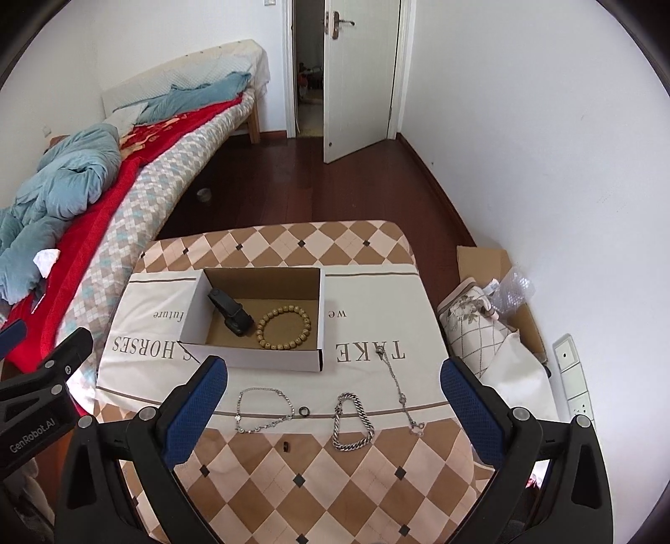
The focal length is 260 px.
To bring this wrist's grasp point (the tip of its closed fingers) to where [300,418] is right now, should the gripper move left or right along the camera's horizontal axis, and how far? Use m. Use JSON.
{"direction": "left", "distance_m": 0.042}

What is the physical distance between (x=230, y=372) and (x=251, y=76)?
1.994m

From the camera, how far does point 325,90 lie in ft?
3.988

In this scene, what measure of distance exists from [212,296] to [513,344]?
31.07 inches

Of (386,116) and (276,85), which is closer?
(276,85)

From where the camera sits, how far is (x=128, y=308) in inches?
14.73

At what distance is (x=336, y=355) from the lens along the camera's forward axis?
34.5 cm

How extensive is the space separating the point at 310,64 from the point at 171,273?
15.635 ft

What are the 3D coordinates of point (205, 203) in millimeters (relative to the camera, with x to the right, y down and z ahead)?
(-753, -479, 1343)

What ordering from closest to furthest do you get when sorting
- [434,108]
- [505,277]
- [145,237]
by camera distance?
1. [145,237]
2. [505,277]
3. [434,108]

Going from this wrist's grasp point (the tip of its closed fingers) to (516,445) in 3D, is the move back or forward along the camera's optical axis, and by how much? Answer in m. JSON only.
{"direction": "back", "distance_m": 0.081}

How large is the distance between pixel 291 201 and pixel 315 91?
339.5cm

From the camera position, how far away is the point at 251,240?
48.2 cm

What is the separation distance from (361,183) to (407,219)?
0.406 meters

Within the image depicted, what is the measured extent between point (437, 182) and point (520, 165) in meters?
0.749

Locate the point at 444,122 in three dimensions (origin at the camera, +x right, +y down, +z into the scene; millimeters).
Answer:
(633, -924, 1160)

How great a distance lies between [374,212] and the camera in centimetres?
128.9

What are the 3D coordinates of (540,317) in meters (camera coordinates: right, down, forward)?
(0.670, 0.106, 0.633)

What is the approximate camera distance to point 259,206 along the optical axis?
1311 mm

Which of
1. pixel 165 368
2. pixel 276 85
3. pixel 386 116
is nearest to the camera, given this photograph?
pixel 165 368

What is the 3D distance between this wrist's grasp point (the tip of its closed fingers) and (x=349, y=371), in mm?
218

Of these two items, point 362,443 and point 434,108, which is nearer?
point 362,443

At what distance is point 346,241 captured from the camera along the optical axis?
48.4cm

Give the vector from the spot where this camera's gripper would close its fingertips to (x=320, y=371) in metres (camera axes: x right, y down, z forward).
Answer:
(-0.018, 0.079, 0.201)

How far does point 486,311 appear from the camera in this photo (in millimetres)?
684

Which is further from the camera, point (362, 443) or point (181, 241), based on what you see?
point (181, 241)

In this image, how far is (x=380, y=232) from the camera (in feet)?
1.657
